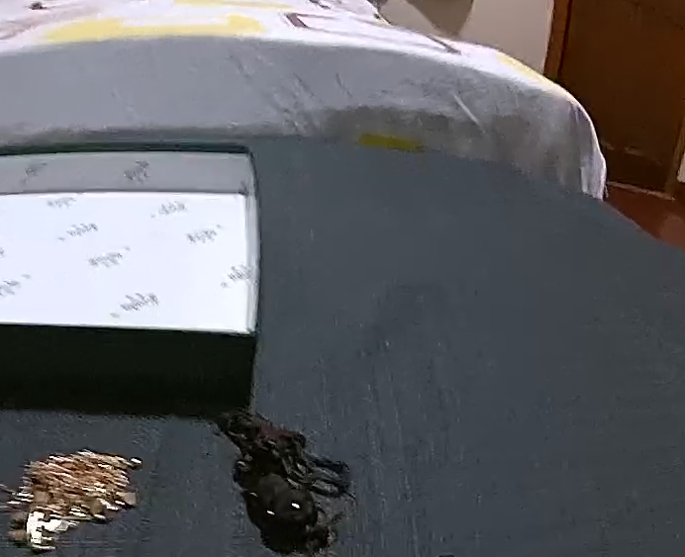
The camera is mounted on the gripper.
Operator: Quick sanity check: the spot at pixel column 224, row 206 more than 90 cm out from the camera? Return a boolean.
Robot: False
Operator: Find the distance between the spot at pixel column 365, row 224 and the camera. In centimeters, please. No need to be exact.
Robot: 41
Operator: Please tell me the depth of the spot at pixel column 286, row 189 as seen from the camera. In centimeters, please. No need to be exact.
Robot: 44
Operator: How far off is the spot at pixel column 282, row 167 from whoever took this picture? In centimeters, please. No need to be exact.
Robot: 49
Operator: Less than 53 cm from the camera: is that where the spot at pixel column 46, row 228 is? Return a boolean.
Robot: True
